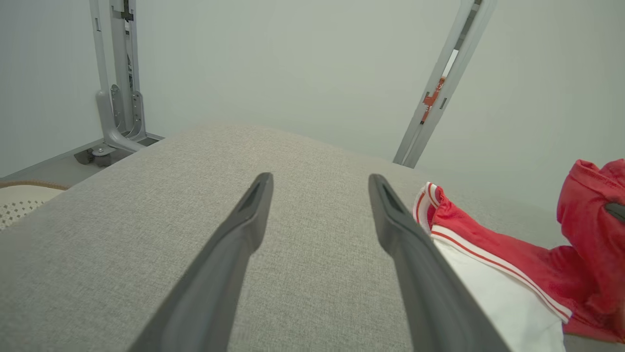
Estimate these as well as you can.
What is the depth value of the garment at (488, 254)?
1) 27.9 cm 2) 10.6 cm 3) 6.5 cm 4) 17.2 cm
1

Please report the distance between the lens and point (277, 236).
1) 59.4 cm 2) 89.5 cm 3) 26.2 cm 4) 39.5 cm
3

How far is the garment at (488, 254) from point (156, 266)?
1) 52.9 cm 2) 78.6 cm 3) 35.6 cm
3

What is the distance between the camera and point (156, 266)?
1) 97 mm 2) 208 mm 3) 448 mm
2

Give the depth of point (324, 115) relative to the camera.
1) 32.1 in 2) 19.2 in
1

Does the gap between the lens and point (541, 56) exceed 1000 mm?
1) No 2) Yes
1

